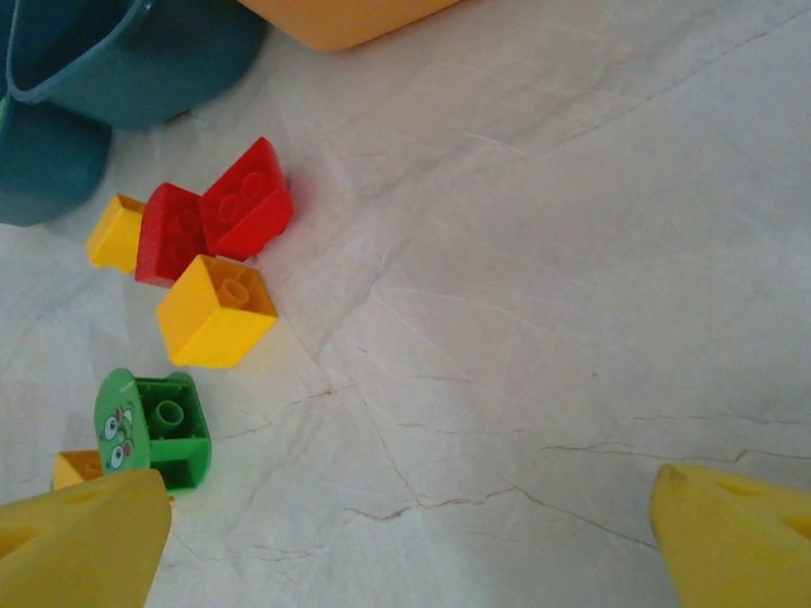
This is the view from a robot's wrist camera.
Operator: Camera's-eye view: which sideways move, right or left, would risk hitting the green lego @ 150,423?
[A] right [B] left
Robot: [B] left
Operator: Cropping away the half of the image with the green lego @ 150,423, which half would be kept, right or left?
[A] left [B] right
Robot: [B] right
Operator: Which of the yellow lego @ 216,313 or the green lego @ 150,423 survives longer if the picture is cropped upward from its bottom?
[A] the yellow lego [B] the green lego
Robot: [A] the yellow lego
Operator: If a left-to-right scan line sweeps across the photo, does it pass the gripper after or before the red lego @ 246,209?
[A] before [B] after
Robot: [B] after
